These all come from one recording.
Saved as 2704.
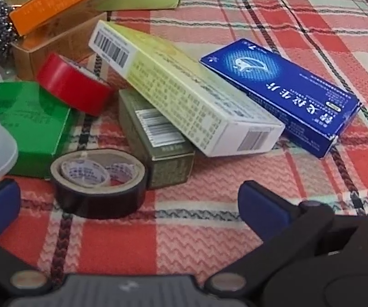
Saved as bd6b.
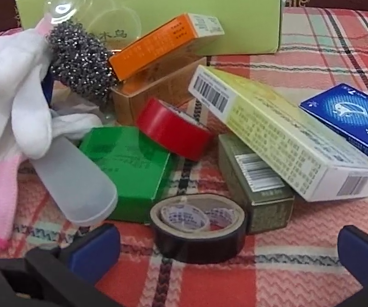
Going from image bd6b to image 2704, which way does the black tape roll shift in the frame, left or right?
left
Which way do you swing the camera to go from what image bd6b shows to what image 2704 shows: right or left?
right
